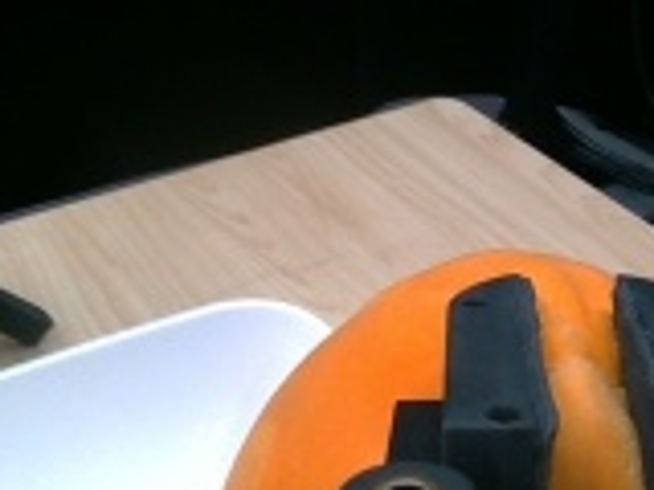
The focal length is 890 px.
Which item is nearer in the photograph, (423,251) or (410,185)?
(423,251)

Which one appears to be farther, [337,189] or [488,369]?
[337,189]

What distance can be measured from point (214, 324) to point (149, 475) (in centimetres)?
7.5

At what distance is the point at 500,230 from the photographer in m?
0.628

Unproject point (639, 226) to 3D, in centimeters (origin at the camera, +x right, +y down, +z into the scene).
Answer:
(22.9, -1.4, 62.3)

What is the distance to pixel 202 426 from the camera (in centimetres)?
36.8

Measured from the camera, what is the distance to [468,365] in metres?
0.087

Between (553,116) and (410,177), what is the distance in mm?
1229

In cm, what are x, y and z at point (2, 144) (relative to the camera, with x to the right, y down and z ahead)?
(-48.7, -15.1, 148.3)

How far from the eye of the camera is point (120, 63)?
1.504m

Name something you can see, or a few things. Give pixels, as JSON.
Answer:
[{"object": "toy", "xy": [304, 451]}]

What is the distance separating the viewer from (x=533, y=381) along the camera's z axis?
0.083 meters

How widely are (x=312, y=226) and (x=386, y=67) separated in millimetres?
1190

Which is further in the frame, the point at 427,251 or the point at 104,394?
the point at 427,251

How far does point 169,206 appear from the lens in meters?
0.665

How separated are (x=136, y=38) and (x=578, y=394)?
1.481 m

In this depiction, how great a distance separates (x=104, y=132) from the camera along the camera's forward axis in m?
1.553

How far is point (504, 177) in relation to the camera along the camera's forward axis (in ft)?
2.242
